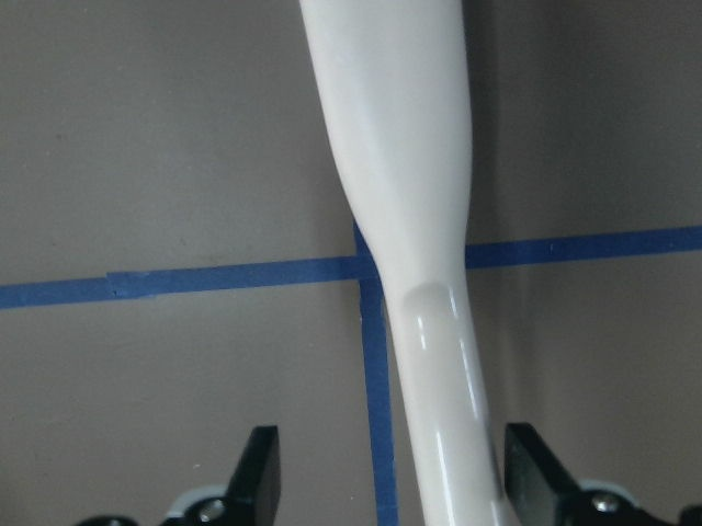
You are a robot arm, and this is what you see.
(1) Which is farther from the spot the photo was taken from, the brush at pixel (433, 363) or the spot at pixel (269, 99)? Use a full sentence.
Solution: Comparing the spot at pixel (269, 99) and the brush at pixel (433, 363), the more distant object is the spot at pixel (269, 99).
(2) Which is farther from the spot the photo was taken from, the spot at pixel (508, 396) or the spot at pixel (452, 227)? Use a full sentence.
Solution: Comparing the spot at pixel (452, 227) and the spot at pixel (508, 396), the more distant object is the spot at pixel (508, 396).
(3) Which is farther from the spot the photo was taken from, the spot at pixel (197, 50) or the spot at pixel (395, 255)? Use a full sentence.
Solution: Comparing the spot at pixel (395, 255) and the spot at pixel (197, 50), the more distant object is the spot at pixel (197, 50).
